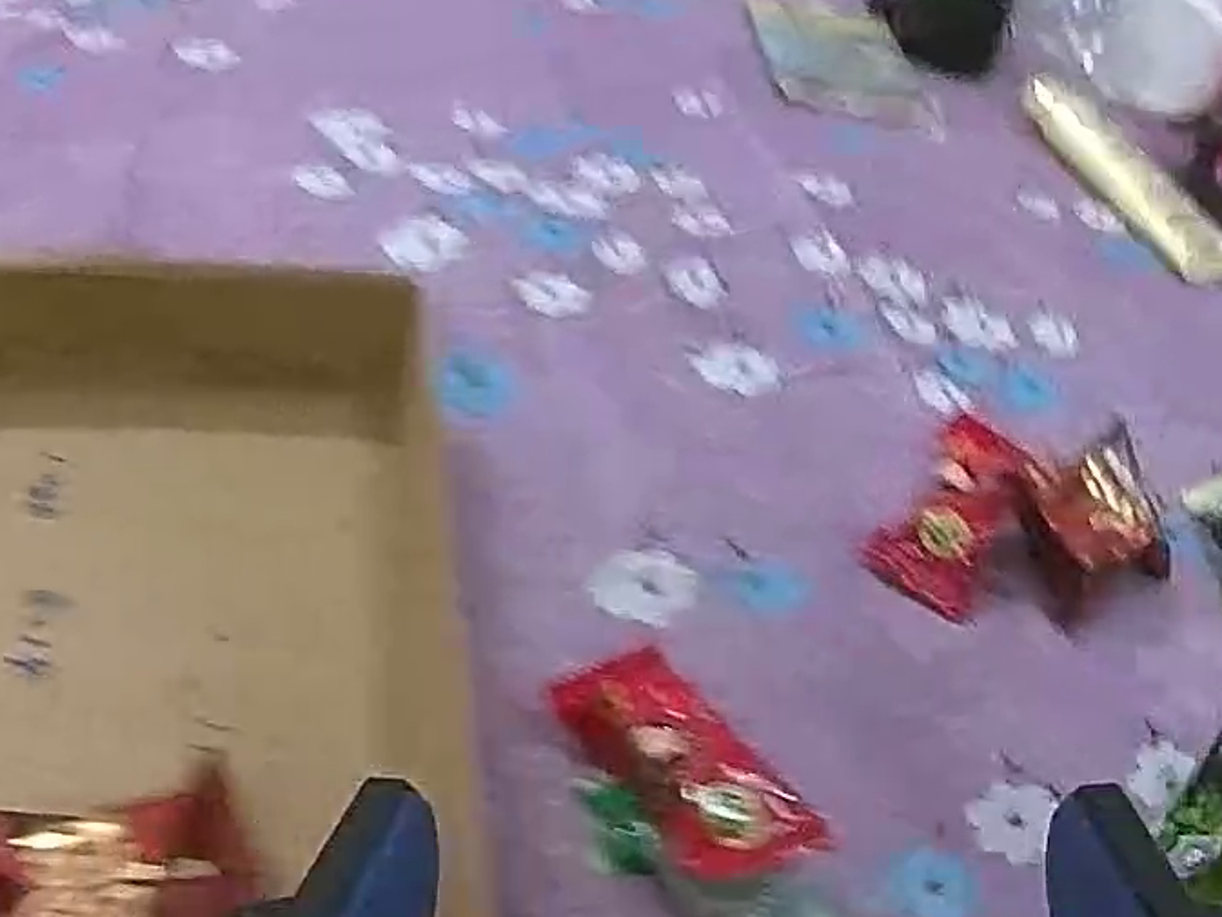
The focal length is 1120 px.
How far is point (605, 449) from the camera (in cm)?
31.0
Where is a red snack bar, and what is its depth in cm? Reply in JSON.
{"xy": [723, 814], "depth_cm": 21.8}
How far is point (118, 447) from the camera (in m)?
0.26
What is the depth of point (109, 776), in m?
0.20
